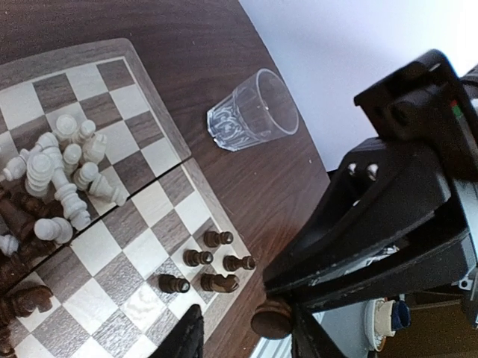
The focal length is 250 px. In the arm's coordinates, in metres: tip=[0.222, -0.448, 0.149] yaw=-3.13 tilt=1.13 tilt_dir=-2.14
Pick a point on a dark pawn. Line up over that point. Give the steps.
Dark pawn: pixel (169, 283)
Going straight down, the gripper lands at: (248, 316)
Offset right in the image ≈ 0.025 m (measured in the arm's xy plane; from this camera angle, the point appears left of the landing spot)
Offset up in the image ≈ 0.015 m
Image right, in the arm's axes = (cos(yaw), sin(yaw)) = (cos(-3.13), sin(-3.13)) = (-1.000, -0.012)
Image up, in the arm's axes = (-sin(yaw), cos(yaw)) = (0.012, -1.000)
Move = offset right · image right + offset up · image up = 0.025 · (-1.000, -0.012) + 0.015 · (0.012, -1.000) = (-0.025, -0.015) m
Goal = tip + move = (0.222, -0.448) + (-0.025, -0.015) = (0.197, -0.463) m
Length of the move = √((-0.025)² + (-0.015)²) = 0.029 m
Lined up before the move (within 0.02 m)? 0.029 ≥ 0.02, so no
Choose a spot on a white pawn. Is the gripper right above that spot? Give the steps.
White pawn: pixel (57, 229)
Going straight down, the gripper lands at: (248, 316)
Offset right in the image ≈ -0.067 m
Offset up in the image ≈ 0.033 m
Image right, in the arm's axes = (cos(yaw), sin(yaw)) = (cos(-3.13), sin(-3.13)) = (-1.000, -0.012)
Image up, in the arm's axes = (-sin(yaw), cos(yaw)) = (0.012, -1.000)
Move = offset right · image right + offset up · image up = -0.067 · (-1.000, -0.012) + 0.033 · (0.012, -1.000) = (0.067, -0.032) m
Goal = tip + move = (0.222, -0.448) + (0.067, -0.032) = (0.289, -0.480) m
Length of the move = √(0.067² + (-0.032)²) = 0.074 m
Lined up (within 0.02 m)? 0.074 ≥ 0.02, so no
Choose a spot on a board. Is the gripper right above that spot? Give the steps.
Board: pixel (110, 311)
Going straight down, the gripper lands at: (248, 316)
Offset right in the image ≈ -0.017 m
Offset up in the image ≈ -0.011 m
Image right, in the arm's axes = (cos(yaw), sin(yaw)) = (cos(-3.13), sin(-3.13)) = (-1.000, -0.012)
Image up, in the arm's axes = (-sin(yaw), cos(yaw)) = (0.012, -1.000)
Move = offset right · image right + offset up · image up = -0.017 · (-1.000, -0.012) + (-0.011) · (0.012, -1.000) = (0.017, 0.011) m
Goal = tip + move = (0.222, -0.448) + (0.017, 0.011) = (0.239, -0.437) m
Length of the move = √(0.017² + 0.011²) = 0.02025 m
Lined up (within 0.02 m)? 0.02025 ≥ 0.02, so no
